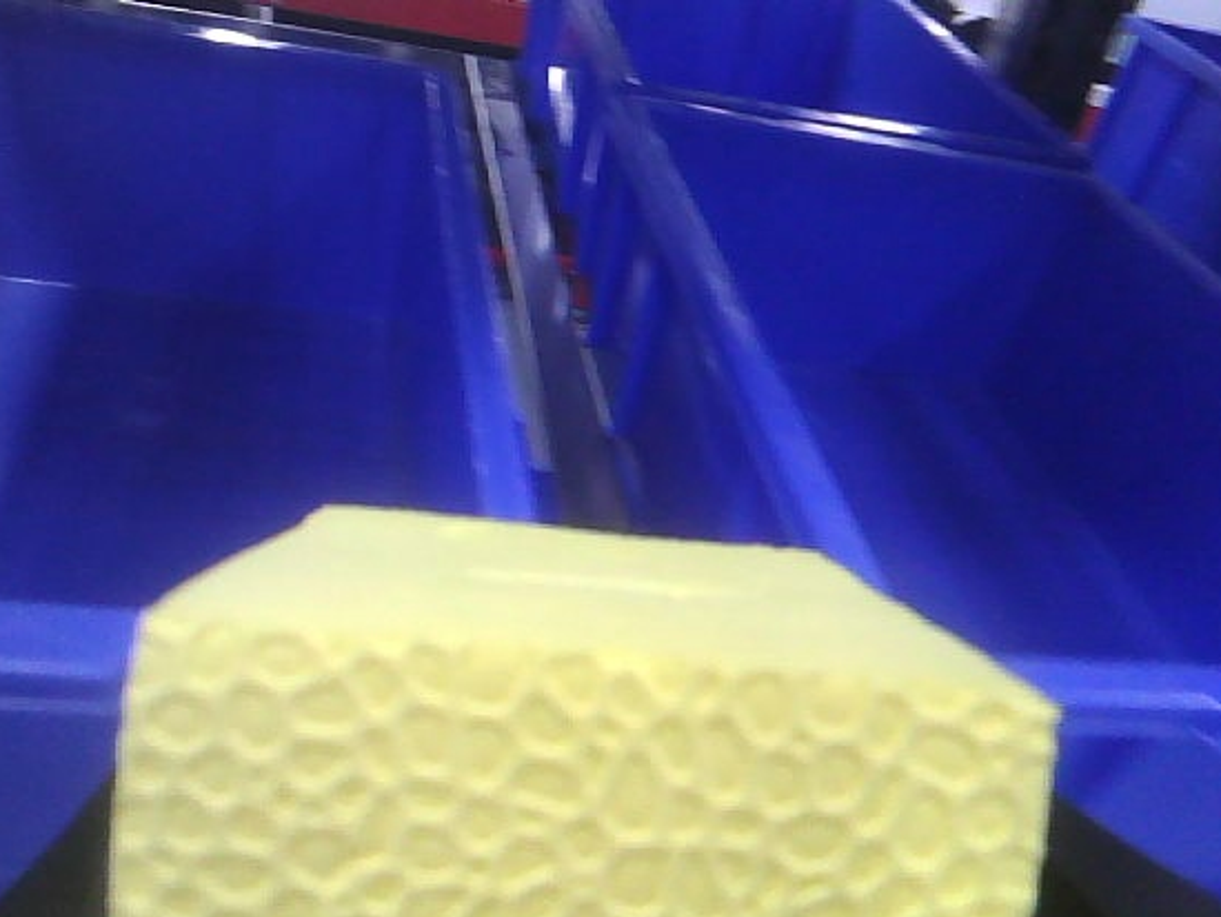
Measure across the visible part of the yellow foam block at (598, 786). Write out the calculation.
Real span ~ 6.1 cm
Opposite edges: (116, 786), (1051, 786)
Span in pixels = 1051 - 116 = 935 px
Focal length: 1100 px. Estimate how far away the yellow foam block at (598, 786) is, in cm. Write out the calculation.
Depth = focal length * real span / span in pixels = 1100 * 6.1 / 935 = 7.2 cm
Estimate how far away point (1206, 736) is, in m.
0.35
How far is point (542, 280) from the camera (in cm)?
78.6
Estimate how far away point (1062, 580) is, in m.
0.65
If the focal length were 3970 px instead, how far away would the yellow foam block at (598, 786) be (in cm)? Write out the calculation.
Depth = focal length * real span / span in pixels = 3970 * 6.1 / 935 = 25.9 cm
